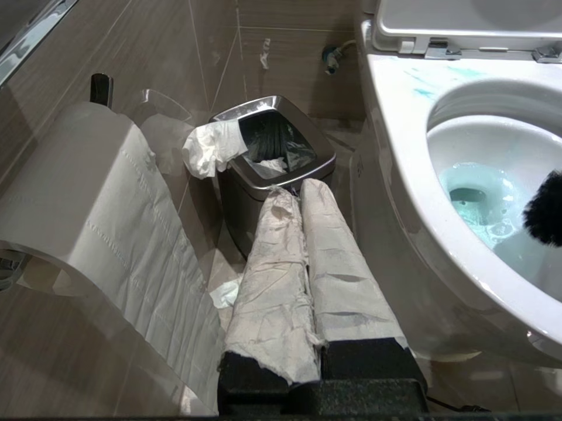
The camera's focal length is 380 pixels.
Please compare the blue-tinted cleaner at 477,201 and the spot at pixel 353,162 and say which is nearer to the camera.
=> The blue-tinted cleaner at 477,201 is closer.
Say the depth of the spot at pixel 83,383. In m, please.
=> It's roughly 0.38 m from the lens.
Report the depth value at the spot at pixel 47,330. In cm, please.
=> 32 cm from the camera.
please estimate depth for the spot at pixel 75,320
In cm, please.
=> Its depth is about 36 cm.
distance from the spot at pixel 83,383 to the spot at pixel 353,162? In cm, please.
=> That's roughly 81 cm.
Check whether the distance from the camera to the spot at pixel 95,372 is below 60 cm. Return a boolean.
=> True
